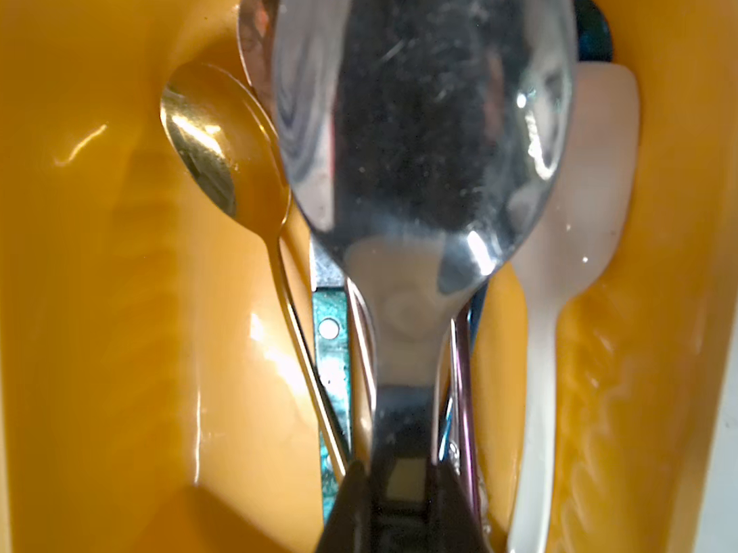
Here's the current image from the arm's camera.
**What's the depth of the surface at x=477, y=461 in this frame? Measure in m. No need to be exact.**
0.16

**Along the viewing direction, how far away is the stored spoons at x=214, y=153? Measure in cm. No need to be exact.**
12

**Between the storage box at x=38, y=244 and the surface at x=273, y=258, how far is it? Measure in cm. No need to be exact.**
6

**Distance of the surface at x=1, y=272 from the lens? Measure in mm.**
108

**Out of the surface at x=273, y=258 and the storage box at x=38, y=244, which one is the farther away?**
surface at x=273, y=258

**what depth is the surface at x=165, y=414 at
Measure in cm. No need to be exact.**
17

